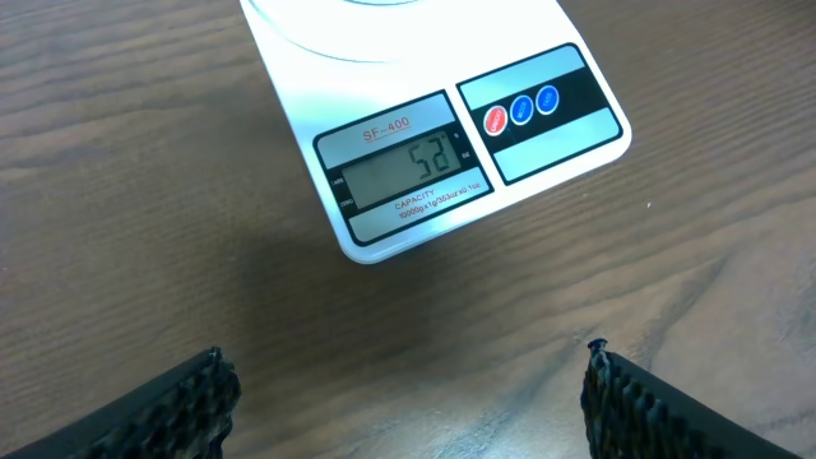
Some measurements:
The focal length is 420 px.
1. 4 cm of clearance, enough for the display at x=423, y=160? True or false?
true
2. How long does the display at x=423, y=160 measure from end to end (cm)?
roughly 5.1 cm
3. Determine the distance from the display at x=423, y=160 to the scale at x=451, y=107. Answer in cm.
roughly 3.0 cm
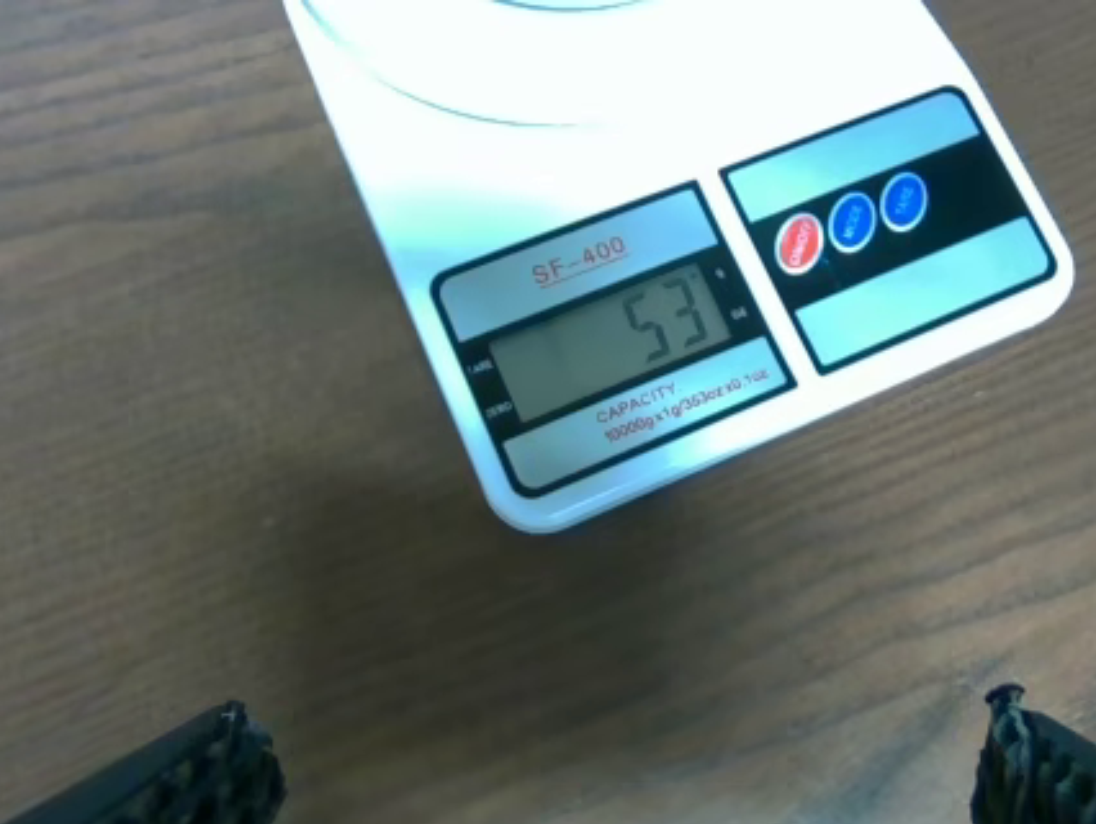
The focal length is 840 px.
4. Determine the distance from the scale at x=711, y=217 to the display at x=654, y=323. Answer in cm.
roughly 3.0 cm
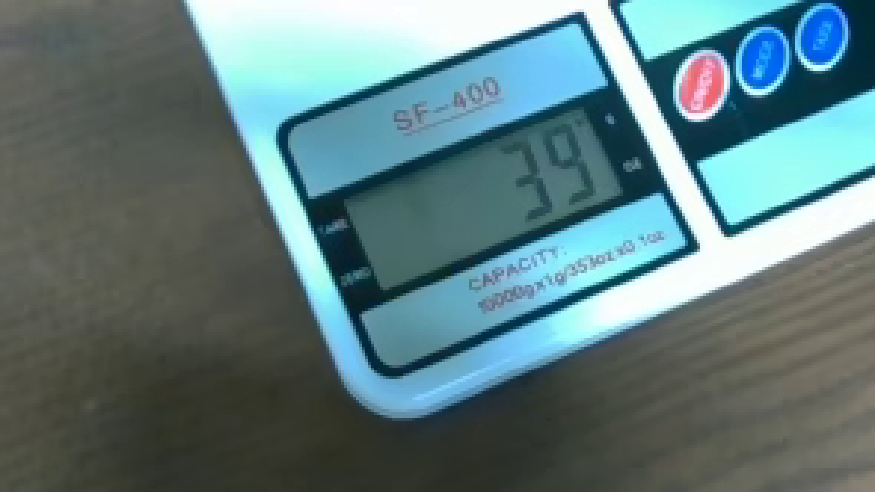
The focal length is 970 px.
5. Determine the distance from the display at x=535, y=176 to the scale at x=600, y=54. Answer in cm.
roughly 3.0 cm
